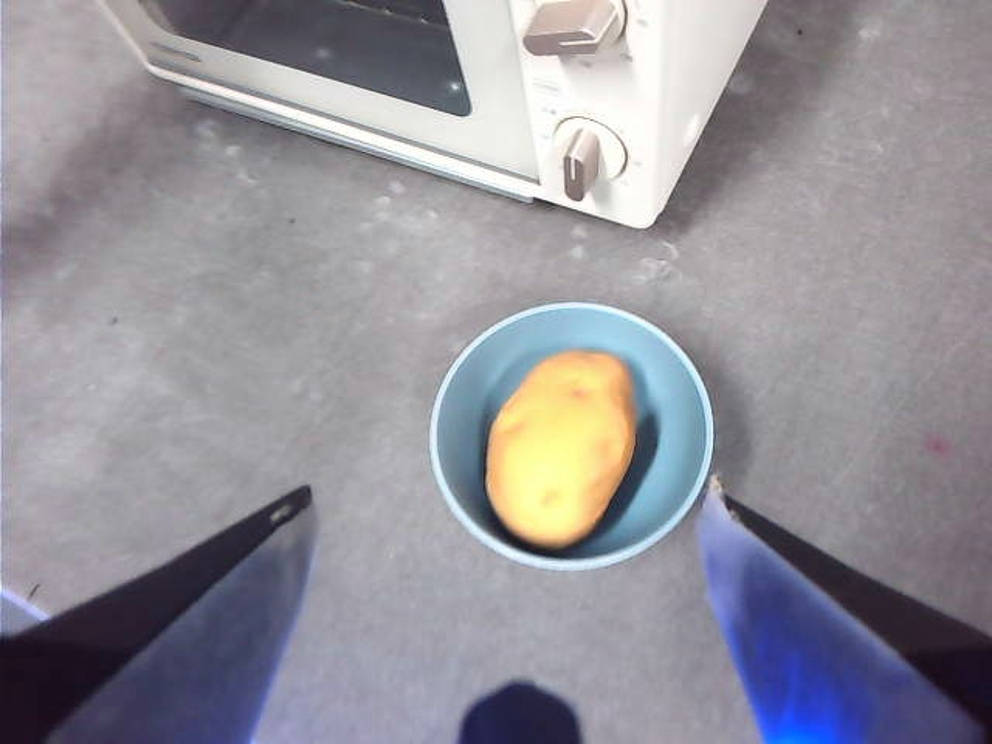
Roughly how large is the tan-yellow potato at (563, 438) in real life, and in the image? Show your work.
Real span ≈ 9.3 cm
Edge pixels: (513, 534), (609, 352)
Apparent span = √((609 − 513)² + (534 − 352)²) = 206 px
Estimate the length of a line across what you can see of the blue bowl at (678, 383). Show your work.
Real span ≈ 12.0 cm
Edge pixels: (430, 436), (713, 436)
Apparent span = 713 − 430 = 283 px
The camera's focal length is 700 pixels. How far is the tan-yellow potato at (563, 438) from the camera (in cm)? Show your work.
Distance from the camera = focal length × real span / apparent span = 700 × 9.3 / 206 = 31.6 cm
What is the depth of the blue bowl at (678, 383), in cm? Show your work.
Distance from the camera = focal length × real span / apparent span = 700 × 12.0 / 283 = 29.7 cm
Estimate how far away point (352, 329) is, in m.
0.400
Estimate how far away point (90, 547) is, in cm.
36.6
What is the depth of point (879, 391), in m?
0.340
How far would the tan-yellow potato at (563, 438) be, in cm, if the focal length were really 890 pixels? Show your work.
Distance from the camera = focal length × real span / apparent span = 890 × 9.3 / 206 = 40.2 cm
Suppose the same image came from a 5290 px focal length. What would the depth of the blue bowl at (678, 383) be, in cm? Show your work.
Distance from the camera = focal length × real span / apparent span = 5290 × 12.0 / 283 = 224.3 cm
